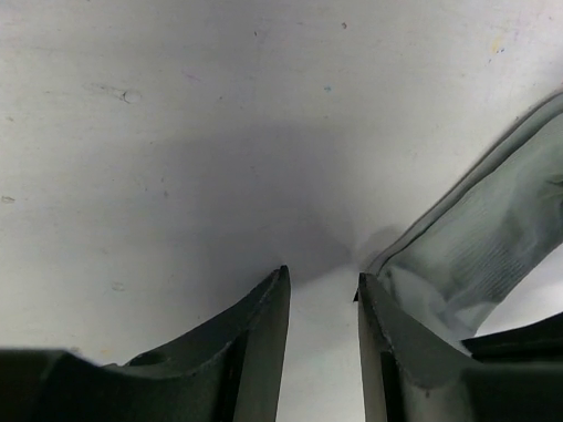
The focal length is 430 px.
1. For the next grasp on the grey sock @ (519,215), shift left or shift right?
Right
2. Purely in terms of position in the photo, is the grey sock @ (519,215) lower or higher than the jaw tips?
Higher
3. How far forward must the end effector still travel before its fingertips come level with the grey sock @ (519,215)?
About 49 millimeters
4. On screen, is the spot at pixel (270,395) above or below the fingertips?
Below
